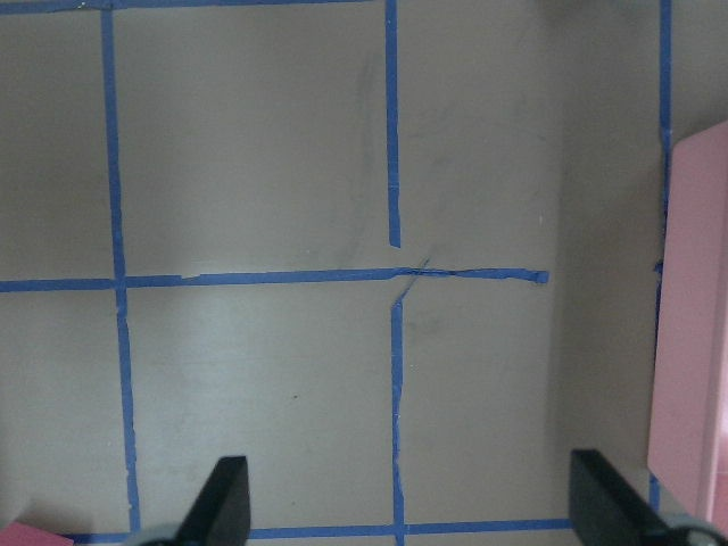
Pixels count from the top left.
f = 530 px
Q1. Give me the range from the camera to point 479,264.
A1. ~465mm

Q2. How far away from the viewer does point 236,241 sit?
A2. ~463mm

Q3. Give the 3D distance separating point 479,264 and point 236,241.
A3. ~215mm

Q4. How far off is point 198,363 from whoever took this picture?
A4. ~470mm

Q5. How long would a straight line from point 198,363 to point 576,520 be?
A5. ~388mm

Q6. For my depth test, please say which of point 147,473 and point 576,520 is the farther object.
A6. point 147,473

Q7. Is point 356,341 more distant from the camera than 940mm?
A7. no

